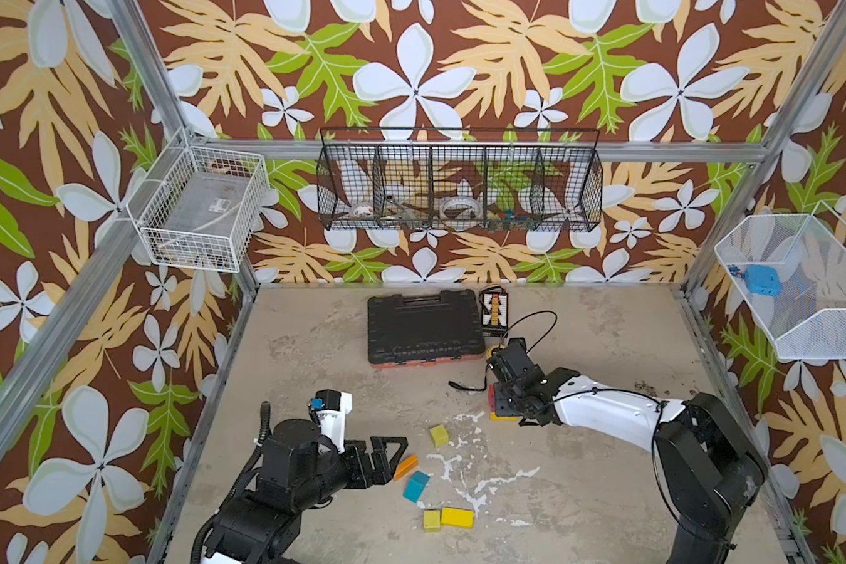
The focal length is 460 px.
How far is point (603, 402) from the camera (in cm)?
60.0
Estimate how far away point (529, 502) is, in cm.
87.3
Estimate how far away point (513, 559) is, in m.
0.81
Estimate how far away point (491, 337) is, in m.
1.12
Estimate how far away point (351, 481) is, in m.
0.66
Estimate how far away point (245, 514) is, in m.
0.53
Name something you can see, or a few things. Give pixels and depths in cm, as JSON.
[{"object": "yellow rectangular block", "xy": [462, 518], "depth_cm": 84.4}, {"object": "lime cube block", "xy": [440, 433], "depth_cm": 93.2}, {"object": "orange bar block", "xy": [407, 465], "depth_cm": 89.1}, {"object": "small black bit holder", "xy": [494, 301], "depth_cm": 117.6}, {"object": "black tool case", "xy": [443, 327], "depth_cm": 110.1}, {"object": "teal block", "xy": [417, 481], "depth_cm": 87.3}]
